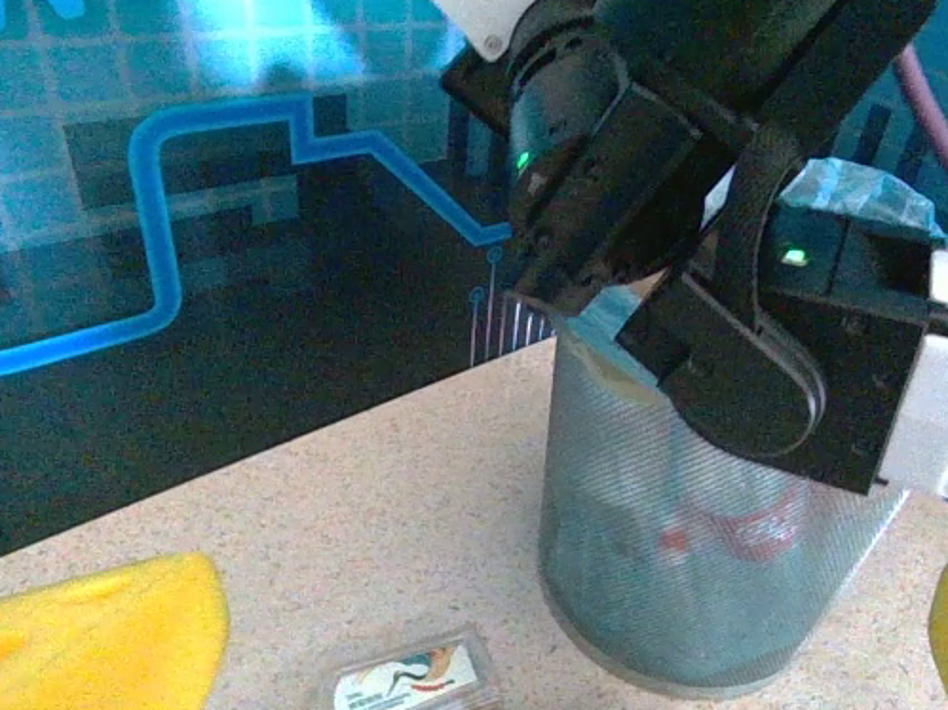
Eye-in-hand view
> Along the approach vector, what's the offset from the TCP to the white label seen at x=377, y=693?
7.8 inches
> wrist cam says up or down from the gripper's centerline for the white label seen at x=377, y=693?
Down
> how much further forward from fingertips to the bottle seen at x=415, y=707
7.7 inches
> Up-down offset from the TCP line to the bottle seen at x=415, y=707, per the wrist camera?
Down by 11.6 inches
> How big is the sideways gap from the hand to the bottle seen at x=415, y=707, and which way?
Left by 3.4 inches
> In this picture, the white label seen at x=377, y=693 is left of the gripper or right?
Left
